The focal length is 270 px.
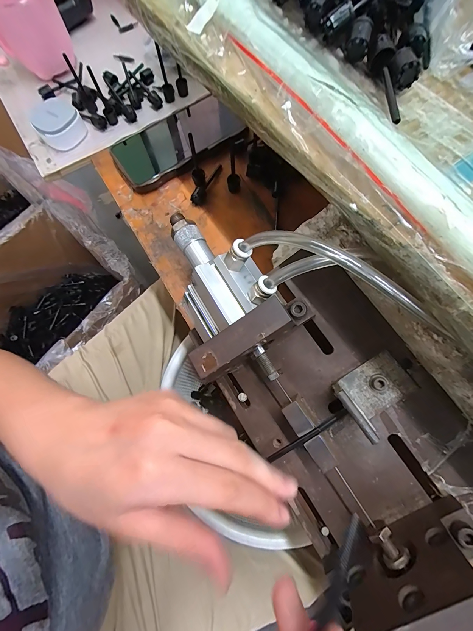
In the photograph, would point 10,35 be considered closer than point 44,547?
No

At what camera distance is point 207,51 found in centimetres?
18.4

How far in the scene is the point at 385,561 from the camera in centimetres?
16.9

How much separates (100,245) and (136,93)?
33.0 cm

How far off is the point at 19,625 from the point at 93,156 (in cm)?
43.6

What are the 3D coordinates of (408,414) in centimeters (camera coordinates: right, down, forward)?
(12.9, 7.4, 20.0)

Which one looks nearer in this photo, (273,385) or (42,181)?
(273,385)

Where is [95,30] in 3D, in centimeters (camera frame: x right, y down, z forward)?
(-21.9, -44.1, 41.4)

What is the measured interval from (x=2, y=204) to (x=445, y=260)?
1121 millimetres

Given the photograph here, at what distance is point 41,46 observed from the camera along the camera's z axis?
1.250 feet

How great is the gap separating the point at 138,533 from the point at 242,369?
0.13 m

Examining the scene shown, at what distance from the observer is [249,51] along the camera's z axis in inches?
6.76

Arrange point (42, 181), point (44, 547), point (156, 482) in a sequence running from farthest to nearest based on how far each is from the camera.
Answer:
point (42, 181), point (44, 547), point (156, 482)

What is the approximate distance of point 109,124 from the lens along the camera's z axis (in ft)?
1.16

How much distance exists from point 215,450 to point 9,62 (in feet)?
1.87

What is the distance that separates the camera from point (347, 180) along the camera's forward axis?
147 millimetres

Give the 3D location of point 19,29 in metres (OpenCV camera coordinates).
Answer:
(-0.279, -0.368, 0.344)

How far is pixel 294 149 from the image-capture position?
0.520ft

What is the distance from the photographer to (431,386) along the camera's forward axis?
0.20 metres

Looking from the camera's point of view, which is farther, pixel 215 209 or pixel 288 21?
pixel 215 209

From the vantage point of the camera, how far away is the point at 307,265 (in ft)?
0.54

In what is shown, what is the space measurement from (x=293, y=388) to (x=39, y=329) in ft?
2.58

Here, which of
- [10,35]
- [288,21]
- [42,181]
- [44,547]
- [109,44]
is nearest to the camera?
[288,21]
